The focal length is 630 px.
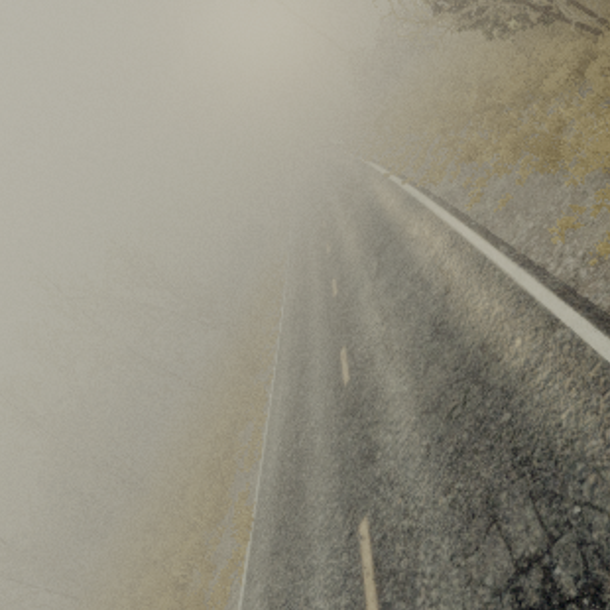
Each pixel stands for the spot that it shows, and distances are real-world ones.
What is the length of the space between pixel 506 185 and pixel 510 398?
17.6ft

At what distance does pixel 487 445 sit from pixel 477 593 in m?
1.50

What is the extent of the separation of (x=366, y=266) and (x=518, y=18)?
23.0 ft

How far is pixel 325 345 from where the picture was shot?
1573 cm

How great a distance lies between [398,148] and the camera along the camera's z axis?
955 inches

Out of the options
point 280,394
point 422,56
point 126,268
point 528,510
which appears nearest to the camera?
point 528,510

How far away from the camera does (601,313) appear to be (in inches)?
252

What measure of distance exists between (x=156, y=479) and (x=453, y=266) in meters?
25.9

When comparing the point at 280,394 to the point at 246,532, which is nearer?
the point at 246,532

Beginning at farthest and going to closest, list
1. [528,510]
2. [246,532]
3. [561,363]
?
[246,532] → [561,363] → [528,510]

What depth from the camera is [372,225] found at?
1894 cm

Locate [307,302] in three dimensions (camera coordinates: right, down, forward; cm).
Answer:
(15, -25, 2172)

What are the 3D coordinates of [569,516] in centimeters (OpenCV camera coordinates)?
(208, 160, 520)

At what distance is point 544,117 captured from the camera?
35.7 ft

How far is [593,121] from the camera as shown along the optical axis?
9.02m

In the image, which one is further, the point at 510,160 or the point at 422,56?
the point at 422,56

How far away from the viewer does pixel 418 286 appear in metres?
11.7

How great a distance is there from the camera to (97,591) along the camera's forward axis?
28726 mm

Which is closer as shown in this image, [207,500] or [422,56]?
[207,500]

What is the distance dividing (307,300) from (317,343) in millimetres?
5411

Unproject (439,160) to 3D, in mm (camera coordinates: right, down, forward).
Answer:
(3695, -3995, 16614)
